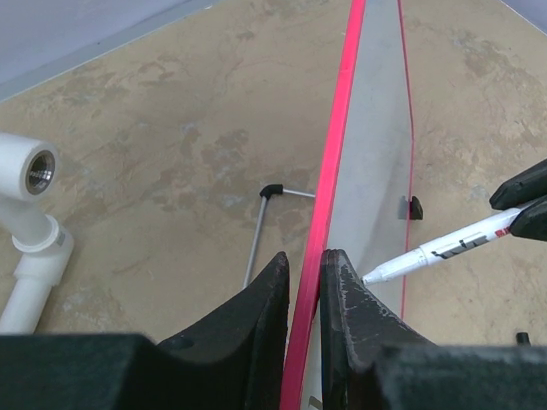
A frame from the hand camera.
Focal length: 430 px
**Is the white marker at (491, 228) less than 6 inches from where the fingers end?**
Yes

